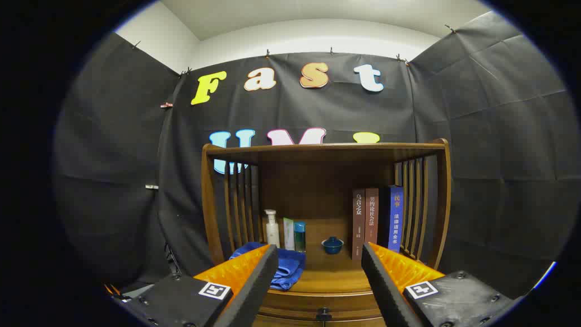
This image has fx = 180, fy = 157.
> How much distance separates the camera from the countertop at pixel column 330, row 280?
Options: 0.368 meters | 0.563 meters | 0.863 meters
0.368 meters
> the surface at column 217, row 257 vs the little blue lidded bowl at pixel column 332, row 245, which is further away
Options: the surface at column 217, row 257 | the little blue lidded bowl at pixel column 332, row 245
the little blue lidded bowl at pixel column 332, row 245
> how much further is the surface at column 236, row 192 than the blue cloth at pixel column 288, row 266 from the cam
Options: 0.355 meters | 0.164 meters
0.164 meters
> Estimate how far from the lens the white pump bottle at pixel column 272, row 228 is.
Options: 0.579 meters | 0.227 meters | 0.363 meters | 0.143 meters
0.579 meters
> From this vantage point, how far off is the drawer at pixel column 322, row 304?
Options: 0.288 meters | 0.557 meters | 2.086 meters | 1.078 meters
0.288 meters
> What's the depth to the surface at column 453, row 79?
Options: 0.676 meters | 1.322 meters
0.676 meters
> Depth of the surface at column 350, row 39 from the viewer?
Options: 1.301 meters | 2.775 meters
1.301 meters
